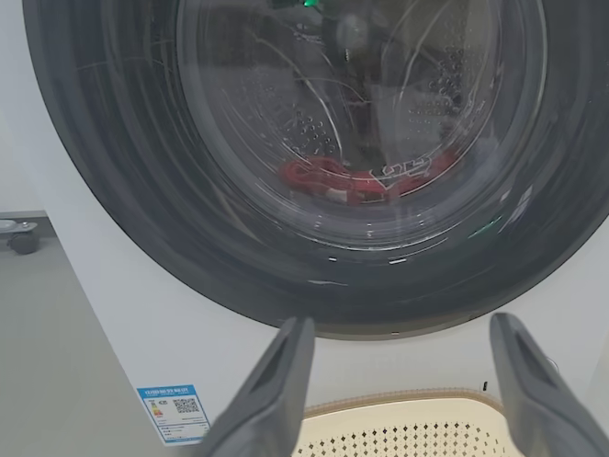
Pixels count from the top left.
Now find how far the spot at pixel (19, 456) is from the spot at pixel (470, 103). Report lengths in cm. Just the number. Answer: 71.1
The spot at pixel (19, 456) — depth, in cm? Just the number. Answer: 63.9
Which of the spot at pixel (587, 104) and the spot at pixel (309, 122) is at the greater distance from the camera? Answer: spot at pixel (309, 122)
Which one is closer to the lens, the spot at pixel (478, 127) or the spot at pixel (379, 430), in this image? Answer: spot at pixel (478, 127)
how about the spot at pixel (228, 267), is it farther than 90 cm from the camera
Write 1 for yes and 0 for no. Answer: 0
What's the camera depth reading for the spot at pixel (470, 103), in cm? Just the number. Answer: 39.0
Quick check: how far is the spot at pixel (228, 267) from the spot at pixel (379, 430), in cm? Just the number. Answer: 23.8
